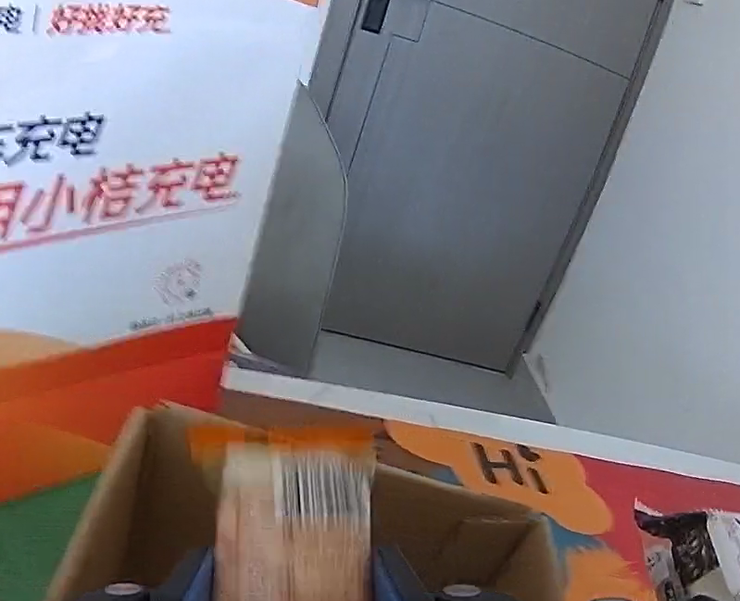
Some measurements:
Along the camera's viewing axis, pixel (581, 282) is 194.5cm out.
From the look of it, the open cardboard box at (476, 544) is 24.8cm from the camera.
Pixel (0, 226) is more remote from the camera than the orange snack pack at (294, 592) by 9.6cm.
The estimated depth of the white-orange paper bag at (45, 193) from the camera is 23.4cm.
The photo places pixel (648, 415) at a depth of 149.2cm.
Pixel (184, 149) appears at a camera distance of 27.3cm.
